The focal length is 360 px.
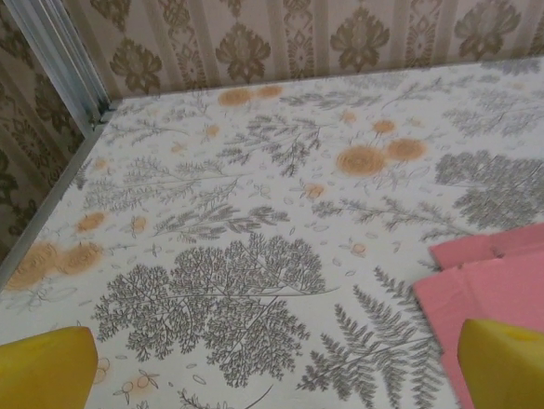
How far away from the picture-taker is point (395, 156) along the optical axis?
31.2 centimetres

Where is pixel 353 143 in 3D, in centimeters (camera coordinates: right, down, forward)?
(7.5, -5.6, 33.4)

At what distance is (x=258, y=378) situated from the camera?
0.199m

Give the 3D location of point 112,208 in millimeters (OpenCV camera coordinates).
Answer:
(-140, 3, 315)

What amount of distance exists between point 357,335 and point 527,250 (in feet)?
0.402

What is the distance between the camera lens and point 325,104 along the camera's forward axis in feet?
1.260

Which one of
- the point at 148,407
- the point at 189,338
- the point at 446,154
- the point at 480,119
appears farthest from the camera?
the point at 480,119

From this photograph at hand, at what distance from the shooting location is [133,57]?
45.8 centimetres

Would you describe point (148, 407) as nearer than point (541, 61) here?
Yes

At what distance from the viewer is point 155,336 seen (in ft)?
0.737

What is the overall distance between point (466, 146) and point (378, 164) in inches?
3.06

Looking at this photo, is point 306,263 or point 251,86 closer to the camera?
point 306,263

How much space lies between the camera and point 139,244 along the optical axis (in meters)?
0.281

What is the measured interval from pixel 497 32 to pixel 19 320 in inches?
21.33

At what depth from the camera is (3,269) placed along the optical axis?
285mm

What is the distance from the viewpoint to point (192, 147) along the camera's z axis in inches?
14.25

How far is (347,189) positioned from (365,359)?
0.444 ft

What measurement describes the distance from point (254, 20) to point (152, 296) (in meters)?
0.333

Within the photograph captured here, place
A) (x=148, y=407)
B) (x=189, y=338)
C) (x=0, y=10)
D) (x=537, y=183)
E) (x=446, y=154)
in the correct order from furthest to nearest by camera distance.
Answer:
(x=0, y=10), (x=446, y=154), (x=537, y=183), (x=189, y=338), (x=148, y=407)

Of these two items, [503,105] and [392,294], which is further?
[503,105]

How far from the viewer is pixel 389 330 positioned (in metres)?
0.209

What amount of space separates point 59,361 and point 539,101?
0.417 meters

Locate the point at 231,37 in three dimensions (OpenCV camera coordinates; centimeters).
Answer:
(-4.9, -20.1, 43.6)
